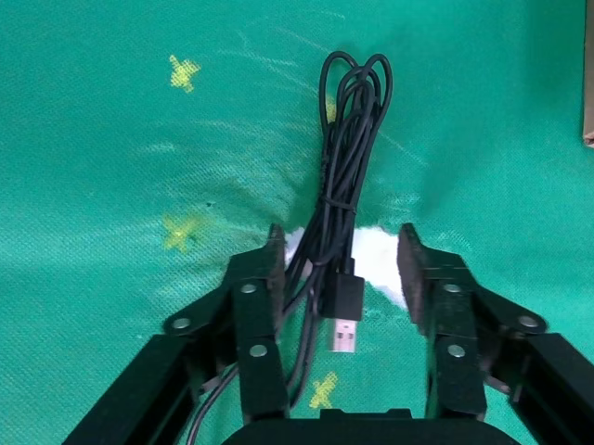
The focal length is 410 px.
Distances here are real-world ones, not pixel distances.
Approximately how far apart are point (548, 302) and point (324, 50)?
162 millimetres

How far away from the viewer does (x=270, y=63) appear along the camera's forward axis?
0.173 metres

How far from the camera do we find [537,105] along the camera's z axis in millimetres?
203

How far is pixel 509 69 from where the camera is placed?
201 mm

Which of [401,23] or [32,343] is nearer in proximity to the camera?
[32,343]

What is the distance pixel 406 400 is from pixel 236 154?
127mm

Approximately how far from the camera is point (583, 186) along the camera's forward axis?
205 millimetres

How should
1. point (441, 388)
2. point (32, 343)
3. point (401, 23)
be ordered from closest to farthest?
point (441, 388), point (32, 343), point (401, 23)

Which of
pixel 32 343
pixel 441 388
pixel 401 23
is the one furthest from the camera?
pixel 401 23

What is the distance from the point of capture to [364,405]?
0.168 metres

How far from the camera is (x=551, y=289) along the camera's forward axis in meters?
0.194

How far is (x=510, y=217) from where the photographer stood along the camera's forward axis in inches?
7.59

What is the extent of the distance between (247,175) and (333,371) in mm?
88

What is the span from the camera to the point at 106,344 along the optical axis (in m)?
0.149

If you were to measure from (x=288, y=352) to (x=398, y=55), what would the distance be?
5.62 inches

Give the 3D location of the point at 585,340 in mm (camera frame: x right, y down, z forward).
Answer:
(146, 60, 196)

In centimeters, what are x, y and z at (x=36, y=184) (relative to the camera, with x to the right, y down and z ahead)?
(-9.4, -1.3, 14.9)

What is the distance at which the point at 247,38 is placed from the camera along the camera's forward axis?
17.2 centimetres

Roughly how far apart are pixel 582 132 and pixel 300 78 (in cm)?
15.5

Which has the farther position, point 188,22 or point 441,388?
point 188,22

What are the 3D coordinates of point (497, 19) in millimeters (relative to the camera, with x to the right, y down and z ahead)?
(102, -104, 202)

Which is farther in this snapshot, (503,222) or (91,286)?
(503,222)

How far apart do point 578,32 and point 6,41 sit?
0.270 meters
